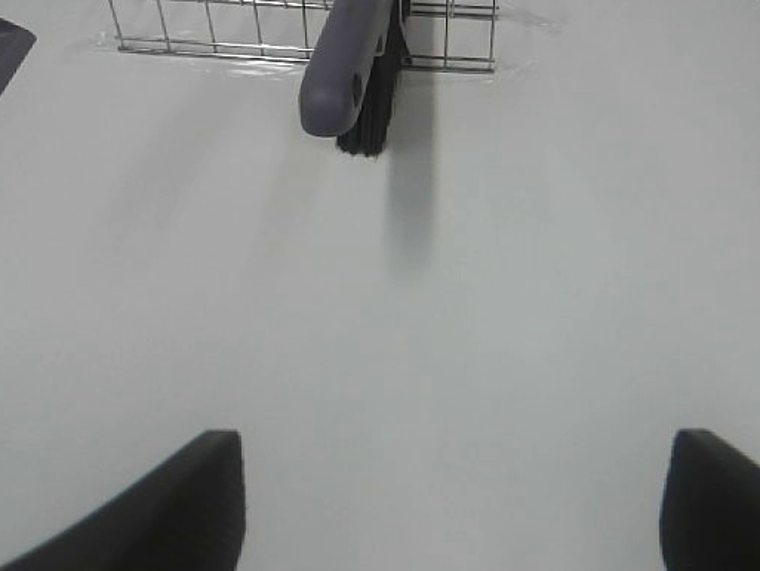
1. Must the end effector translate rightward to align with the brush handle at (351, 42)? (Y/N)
N
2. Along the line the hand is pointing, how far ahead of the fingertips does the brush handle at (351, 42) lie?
~319 mm
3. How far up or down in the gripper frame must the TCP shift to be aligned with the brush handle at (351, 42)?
Up by 55 mm
